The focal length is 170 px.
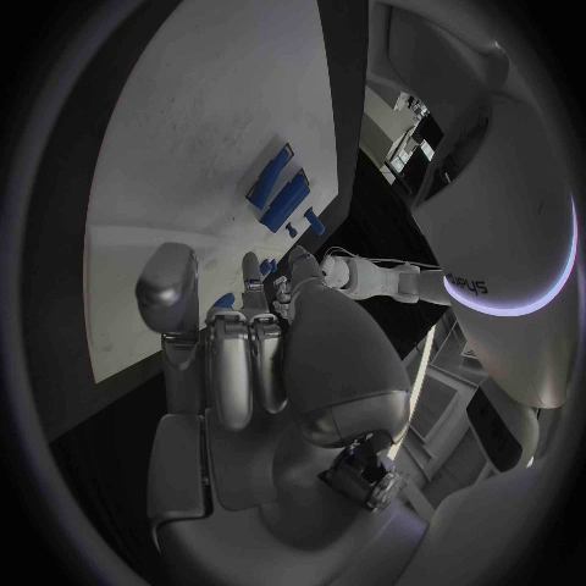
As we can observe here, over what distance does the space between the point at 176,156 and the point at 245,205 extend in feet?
0.310

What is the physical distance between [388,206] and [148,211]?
157.6 cm

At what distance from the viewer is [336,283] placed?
0.454 metres

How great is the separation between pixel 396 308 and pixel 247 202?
4.396ft

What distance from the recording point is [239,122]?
0.088 meters

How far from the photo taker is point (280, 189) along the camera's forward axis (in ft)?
0.525

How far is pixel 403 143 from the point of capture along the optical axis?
42.32 inches

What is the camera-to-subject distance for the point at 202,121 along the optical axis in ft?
0.228

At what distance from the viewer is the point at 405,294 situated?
49.9cm

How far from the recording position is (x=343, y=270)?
46.2 cm

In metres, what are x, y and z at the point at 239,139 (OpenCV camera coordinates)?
(-0.037, -0.092, 0.100)

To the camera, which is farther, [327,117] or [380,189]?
[380,189]

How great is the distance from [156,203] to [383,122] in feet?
5.185

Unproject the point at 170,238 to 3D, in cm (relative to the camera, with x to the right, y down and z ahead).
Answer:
(-10.0, -3.6, 11.5)

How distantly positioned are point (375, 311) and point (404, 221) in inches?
27.29

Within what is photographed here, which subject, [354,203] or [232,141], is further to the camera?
[354,203]

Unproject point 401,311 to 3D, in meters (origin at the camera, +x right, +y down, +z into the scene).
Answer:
(0.897, 0.126, 1.138)

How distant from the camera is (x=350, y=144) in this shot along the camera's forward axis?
0.744 feet

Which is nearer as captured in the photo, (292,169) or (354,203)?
(292,169)

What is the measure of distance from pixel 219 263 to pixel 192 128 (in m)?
0.135

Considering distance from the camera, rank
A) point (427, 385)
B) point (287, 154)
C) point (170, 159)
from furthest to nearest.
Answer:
point (427, 385), point (287, 154), point (170, 159)

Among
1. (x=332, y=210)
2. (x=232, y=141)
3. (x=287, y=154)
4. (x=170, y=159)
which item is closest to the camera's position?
(x=170, y=159)

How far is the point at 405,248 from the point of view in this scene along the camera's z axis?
3.972 ft
